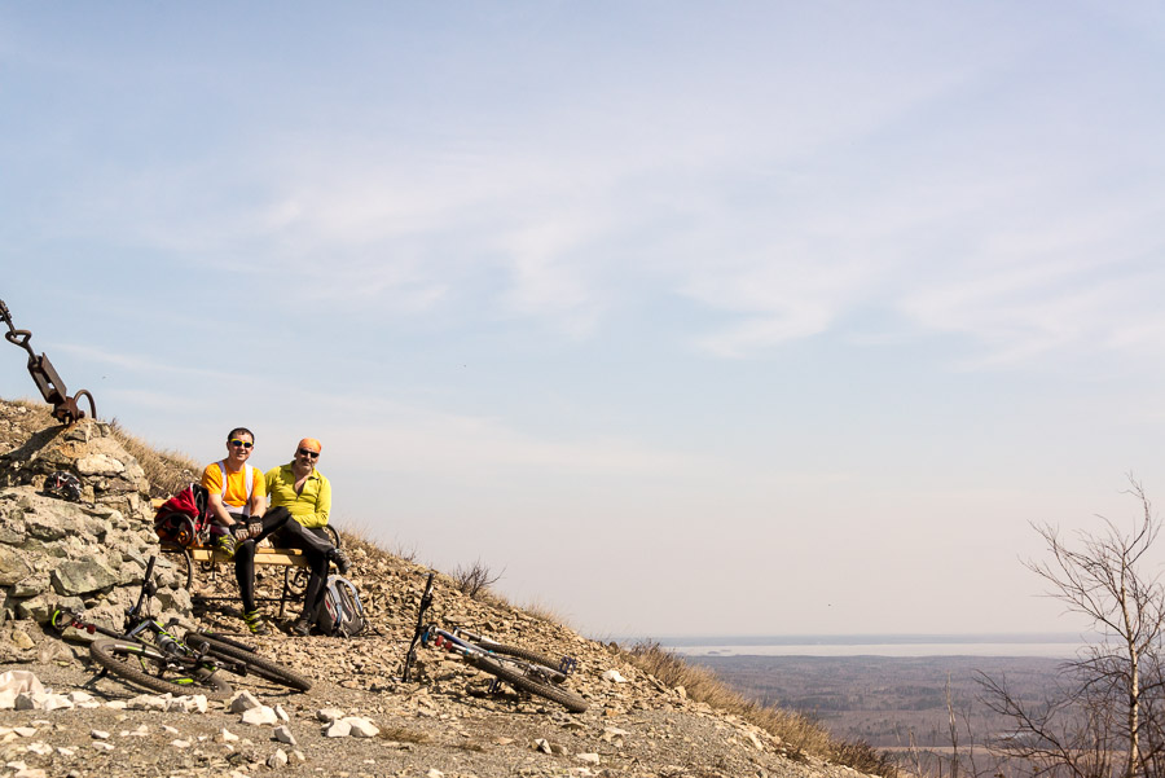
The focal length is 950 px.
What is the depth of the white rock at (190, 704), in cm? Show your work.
Edges: (167, 704), (208, 704)
True span ≈ 27.2 cm
Span in pixels = 208 - 167 = 41 px
Depth = focal length · true span / span in pixels = 950 · 27.2 / 41 = 630.2 cm
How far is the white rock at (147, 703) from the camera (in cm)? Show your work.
Edges: (127, 702), (168, 704)
True span ≈ 26.7 cm
Span in pixels = √((168 - 127)² + (704 - 702)²) = 41 px
Depth = focal length · true span / span in pixels = 950 · 26.7 / 41 = 618.7 cm
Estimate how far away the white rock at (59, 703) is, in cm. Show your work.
Edges: (43, 706), (74, 703)
True span ≈ 18.6 cm
Span in pixels = √((74 - 43)² + (706 - 703)²) = 31 px
Depth = focal length · true span / span in pixels = 950 · 18.6 / 31 = 570.0 cm
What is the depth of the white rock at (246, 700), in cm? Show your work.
Edges: (230, 704), (261, 704)
True span ≈ 21.2 cm
Span in pixels = 261 - 230 = 31 px
Depth = focal length · true span / span in pixels = 950 · 21.2 / 31 = 649.7 cm
